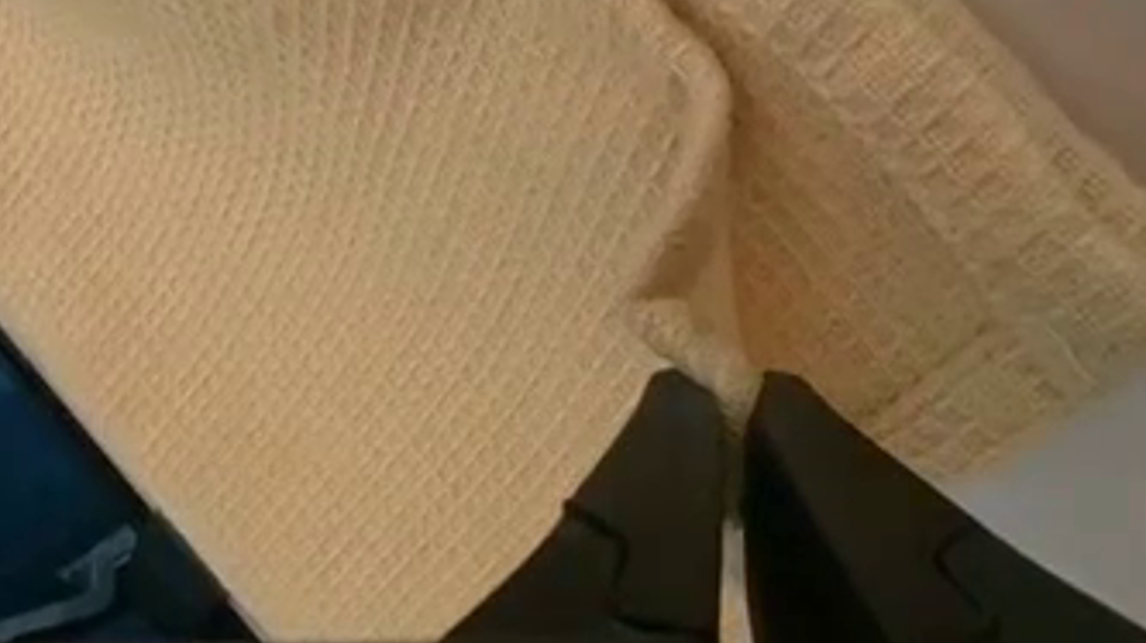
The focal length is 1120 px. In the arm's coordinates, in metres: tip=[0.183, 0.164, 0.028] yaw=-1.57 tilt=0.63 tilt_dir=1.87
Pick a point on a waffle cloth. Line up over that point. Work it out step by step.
Waffle cloth: at (407, 97)
Where the gripper would land: (856, 291)
Error right in the image ~ -0.066 m
Error up in the image ~ 0.009 m
Image right, in the arm's axes = (cos(yaw), sin(yaw)) = (cos(-1.57), sin(-1.57)) = (0.001, -1.000)
Image up, in the arm's axes = (-sin(yaw), cos(yaw)) = (1.000, 0.001)
Move = error right * image right + error up * image up = -0.066 * (0.001, -1.000) + 0.009 * (1.000, 0.001) = (0.009, 0.066) m
Target = tip + move = (0.183, 0.164) + (0.009, 0.066) = (0.192, 0.230) m
Distance to move = sqrt(0.009**2 + 0.066**2) = 0.067 m
Lined up before the move (within 0.02 m)? 0.067 >= 0.02, so no
